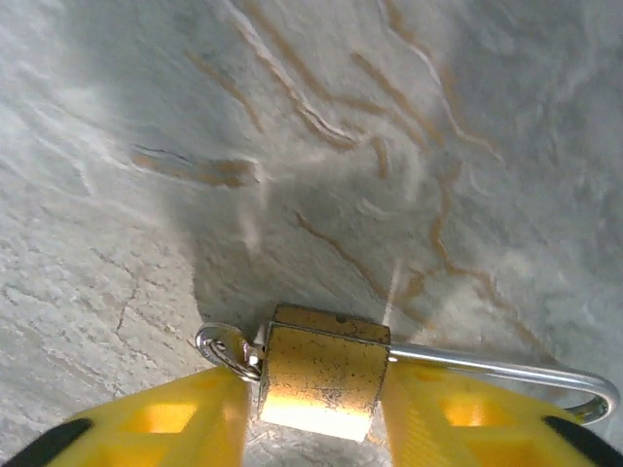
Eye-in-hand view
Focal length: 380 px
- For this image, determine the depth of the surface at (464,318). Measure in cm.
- I'd estimate 8.8 cm.
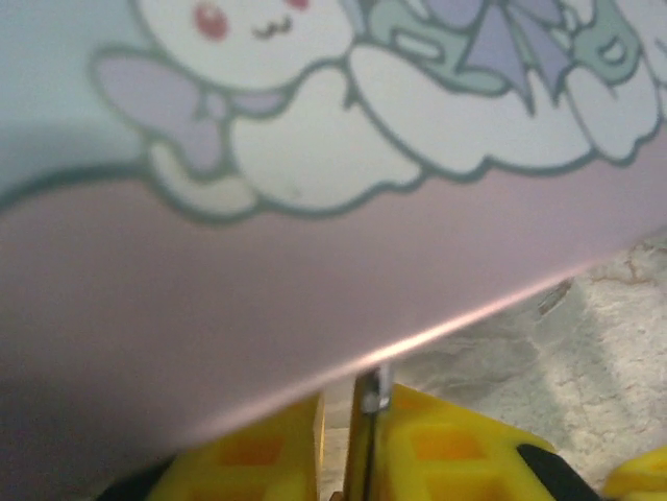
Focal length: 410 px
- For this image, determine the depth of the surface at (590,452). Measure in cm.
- I'd estimate 13.6 cm.
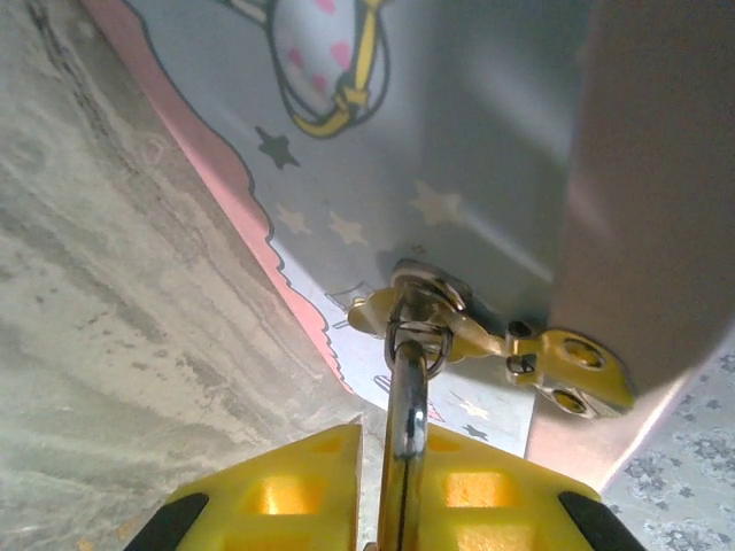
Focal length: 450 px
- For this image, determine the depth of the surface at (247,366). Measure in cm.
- I'd estimate 11.2 cm.
